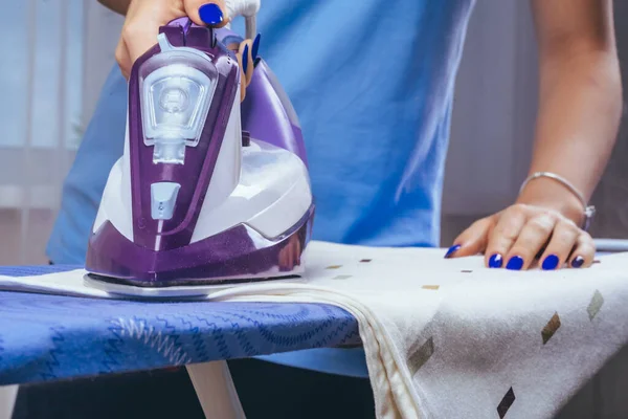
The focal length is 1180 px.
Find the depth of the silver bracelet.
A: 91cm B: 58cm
A
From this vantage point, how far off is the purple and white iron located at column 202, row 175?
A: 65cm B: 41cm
A
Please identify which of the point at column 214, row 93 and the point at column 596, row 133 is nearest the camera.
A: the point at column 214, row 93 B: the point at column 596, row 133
A
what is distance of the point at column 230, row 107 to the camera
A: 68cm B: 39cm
A
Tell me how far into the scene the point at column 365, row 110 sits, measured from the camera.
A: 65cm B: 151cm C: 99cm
C
